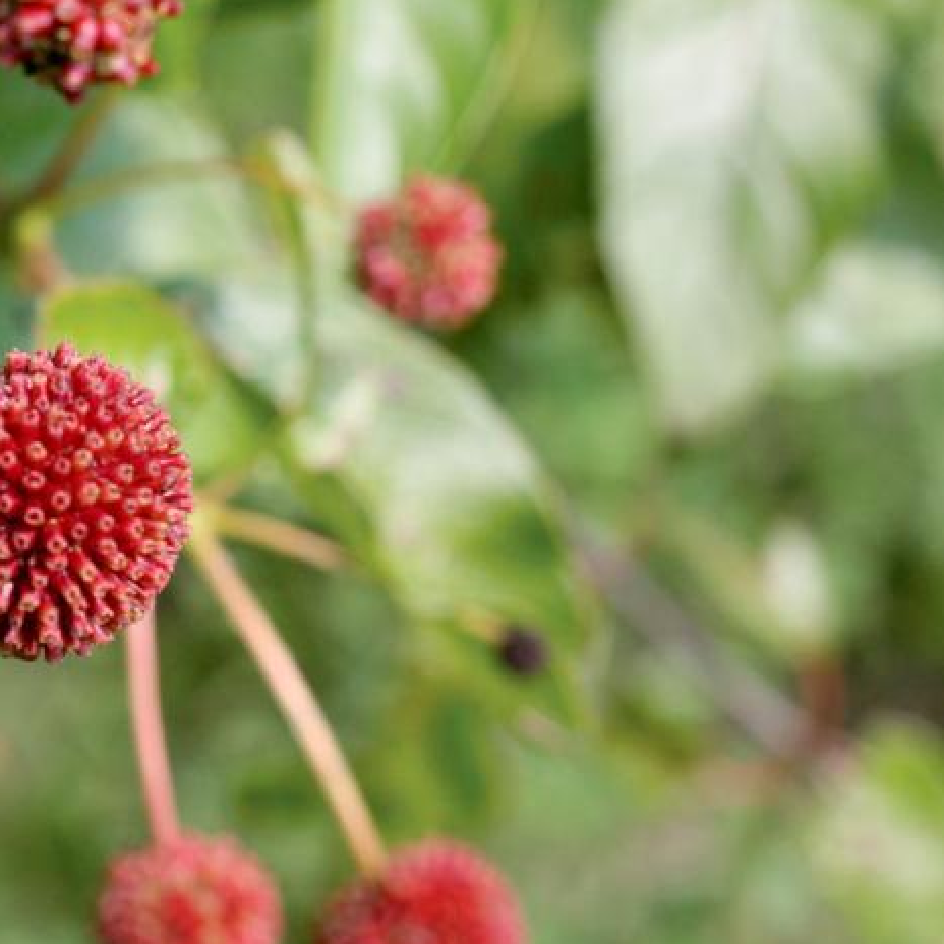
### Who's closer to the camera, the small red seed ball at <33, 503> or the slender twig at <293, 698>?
The small red seed ball.

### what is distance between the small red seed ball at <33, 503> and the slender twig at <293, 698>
79 millimetres.

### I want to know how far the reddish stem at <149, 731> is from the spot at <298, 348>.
37 millimetres.

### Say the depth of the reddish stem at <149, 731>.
270 millimetres.

